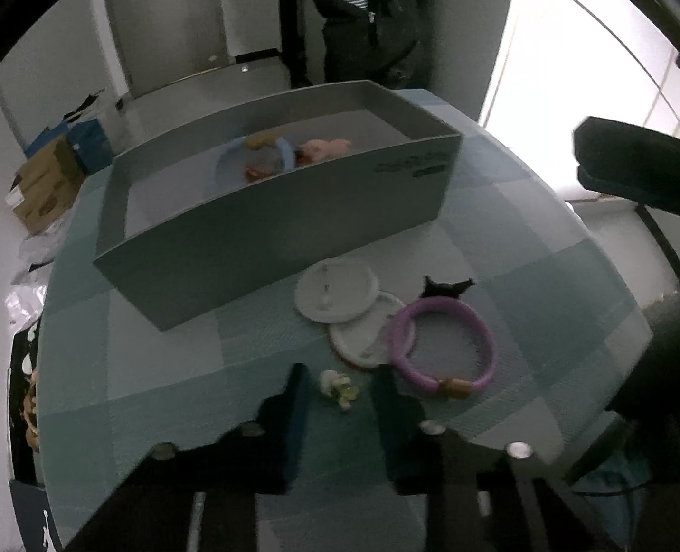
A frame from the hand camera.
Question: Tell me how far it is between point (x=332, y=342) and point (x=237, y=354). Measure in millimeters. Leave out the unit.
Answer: 45

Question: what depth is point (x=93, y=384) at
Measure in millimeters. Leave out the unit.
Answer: 111

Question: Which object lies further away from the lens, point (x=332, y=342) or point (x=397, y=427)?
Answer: point (x=332, y=342)

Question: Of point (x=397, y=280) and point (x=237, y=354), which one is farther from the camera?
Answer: point (x=397, y=280)

